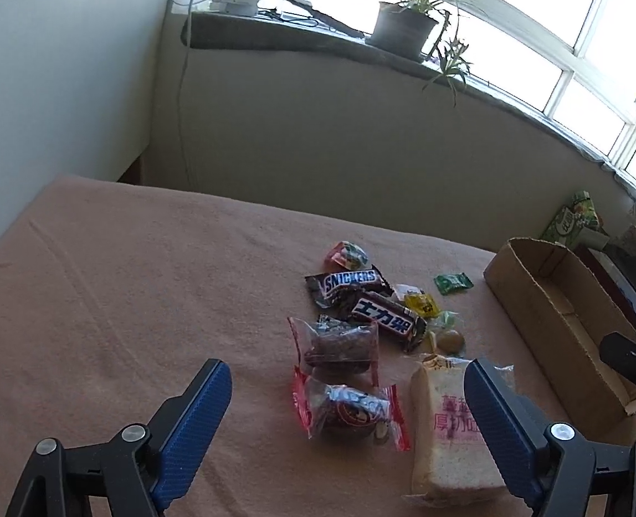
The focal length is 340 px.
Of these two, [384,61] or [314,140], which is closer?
[384,61]

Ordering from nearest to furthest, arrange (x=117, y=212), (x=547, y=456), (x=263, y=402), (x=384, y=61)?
(x=547, y=456)
(x=263, y=402)
(x=117, y=212)
(x=384, y=61)

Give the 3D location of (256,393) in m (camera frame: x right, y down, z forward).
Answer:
(-0.045, 0.094, 0.224)

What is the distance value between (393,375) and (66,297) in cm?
28.6

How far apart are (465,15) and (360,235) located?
138.7 centimetres

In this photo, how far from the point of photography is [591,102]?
130.3 centimetres

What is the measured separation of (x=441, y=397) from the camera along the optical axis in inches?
8.49

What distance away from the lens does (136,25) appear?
17.18 inches

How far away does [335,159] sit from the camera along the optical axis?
0.767 meters

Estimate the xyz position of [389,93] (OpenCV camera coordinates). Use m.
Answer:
(0.149, -0.360, 0.670)

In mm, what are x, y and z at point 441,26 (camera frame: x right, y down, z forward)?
(253, -506, 576)

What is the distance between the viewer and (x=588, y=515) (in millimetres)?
167

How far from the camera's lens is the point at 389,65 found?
0.625 meters

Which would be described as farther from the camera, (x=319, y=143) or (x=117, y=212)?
(x=319, y=143)

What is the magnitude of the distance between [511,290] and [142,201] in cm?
43.2

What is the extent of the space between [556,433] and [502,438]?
0.017 m

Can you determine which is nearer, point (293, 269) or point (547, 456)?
point (547, 456)

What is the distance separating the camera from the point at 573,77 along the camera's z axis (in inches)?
47.89

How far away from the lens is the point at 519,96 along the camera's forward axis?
134.7cm

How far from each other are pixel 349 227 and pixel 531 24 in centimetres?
157.7

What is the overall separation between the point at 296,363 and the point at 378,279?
118 mm

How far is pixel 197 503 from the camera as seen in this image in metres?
0.151

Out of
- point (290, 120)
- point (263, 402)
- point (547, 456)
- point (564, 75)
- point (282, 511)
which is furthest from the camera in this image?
point (564, 75)
